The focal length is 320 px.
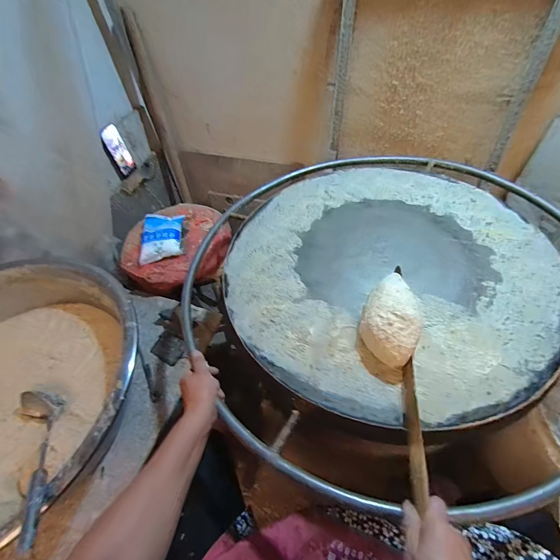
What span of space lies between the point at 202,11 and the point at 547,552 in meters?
1.411

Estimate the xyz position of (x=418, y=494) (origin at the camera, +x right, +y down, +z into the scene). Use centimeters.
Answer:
(15.9, 24.7, 36.6)

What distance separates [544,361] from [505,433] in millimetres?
259

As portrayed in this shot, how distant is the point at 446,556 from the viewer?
0.306 meters

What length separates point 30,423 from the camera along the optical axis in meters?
0.641

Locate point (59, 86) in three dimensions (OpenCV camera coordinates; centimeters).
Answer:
(-56.4, -49.6, 81.6)

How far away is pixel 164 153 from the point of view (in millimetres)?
1217

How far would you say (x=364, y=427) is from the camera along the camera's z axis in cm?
75.0

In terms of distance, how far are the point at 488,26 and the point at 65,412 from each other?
48.23 inches

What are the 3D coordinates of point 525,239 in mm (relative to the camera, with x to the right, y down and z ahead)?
(489, -80, 633)

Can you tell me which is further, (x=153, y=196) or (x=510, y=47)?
(x=153, y=196)

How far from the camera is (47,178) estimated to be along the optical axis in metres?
0.873

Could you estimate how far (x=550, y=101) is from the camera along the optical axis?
0.779 meters

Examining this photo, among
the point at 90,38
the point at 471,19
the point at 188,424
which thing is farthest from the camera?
the point at 90,38

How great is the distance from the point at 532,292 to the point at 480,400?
0.242 m

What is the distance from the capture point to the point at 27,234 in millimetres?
871

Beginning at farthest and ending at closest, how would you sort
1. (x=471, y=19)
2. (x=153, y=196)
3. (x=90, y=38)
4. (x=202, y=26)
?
(x=153, y=196) → (x=202, y=26) → (x=90, y=38) → (x=471, y=19)

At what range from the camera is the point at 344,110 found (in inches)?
36.05

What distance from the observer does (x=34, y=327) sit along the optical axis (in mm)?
784

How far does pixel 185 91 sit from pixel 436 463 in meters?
1.328

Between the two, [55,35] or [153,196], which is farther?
[153,196]

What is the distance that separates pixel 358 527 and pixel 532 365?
0.372 meters
